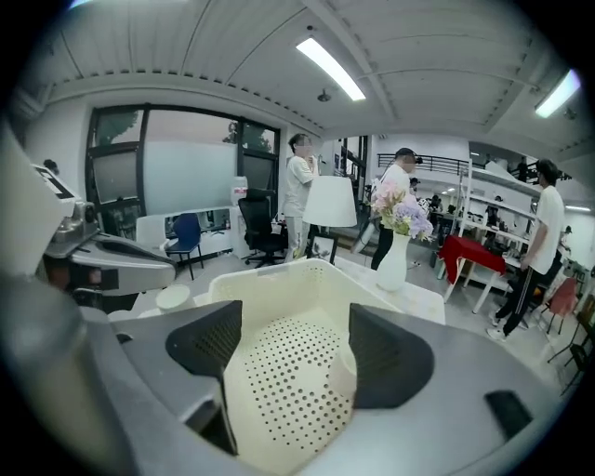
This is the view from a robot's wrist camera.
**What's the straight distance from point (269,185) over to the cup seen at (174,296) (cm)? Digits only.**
315

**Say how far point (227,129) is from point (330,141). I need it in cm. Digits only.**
294

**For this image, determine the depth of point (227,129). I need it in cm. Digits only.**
209

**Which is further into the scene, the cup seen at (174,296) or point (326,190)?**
point (326,190)

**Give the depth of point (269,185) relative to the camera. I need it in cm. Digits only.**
308

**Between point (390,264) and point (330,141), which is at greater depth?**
point (330,141)

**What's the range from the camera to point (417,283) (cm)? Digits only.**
169

